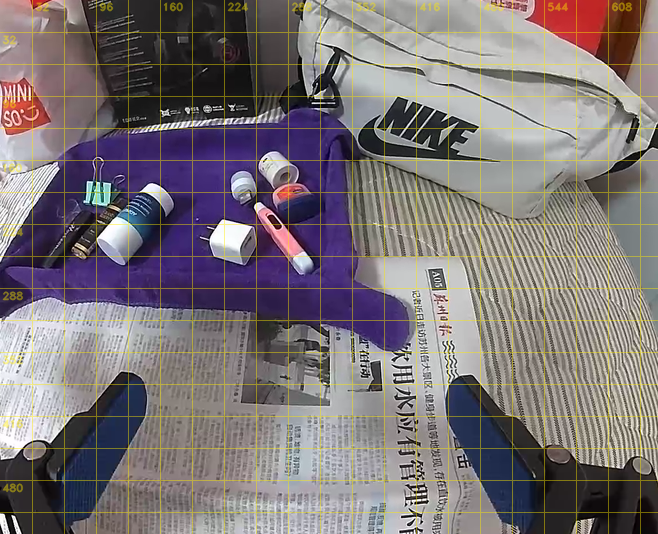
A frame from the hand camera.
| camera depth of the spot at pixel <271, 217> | 299 mm |
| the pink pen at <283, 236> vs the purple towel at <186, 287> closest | The purple towel |
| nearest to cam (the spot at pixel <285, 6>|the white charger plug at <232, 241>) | The white charger plug at <232, 241> |
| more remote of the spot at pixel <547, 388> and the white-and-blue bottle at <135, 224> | The white-and-blue bottle at <135, 224> |
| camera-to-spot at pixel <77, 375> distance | 220 mm |
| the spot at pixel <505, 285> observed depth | 291 mm |
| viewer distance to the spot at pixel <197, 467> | 190 mm |
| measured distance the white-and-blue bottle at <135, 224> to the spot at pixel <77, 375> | 139 mm |
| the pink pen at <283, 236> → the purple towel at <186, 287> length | 89 mm |
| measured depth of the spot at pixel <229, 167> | 365 mm |
